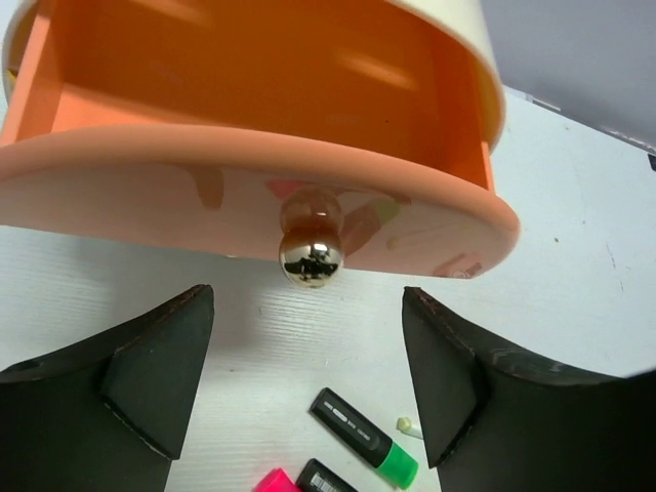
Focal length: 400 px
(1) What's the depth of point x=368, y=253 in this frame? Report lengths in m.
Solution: about 0.160m
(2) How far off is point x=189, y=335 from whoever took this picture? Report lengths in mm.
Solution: about 123mm
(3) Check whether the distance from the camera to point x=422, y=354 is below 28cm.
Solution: yep
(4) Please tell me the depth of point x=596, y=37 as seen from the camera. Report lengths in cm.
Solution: about 51.8cm
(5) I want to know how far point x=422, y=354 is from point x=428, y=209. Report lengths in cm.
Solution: about 4.4cm
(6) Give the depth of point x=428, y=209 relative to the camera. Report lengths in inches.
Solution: about 4.9in
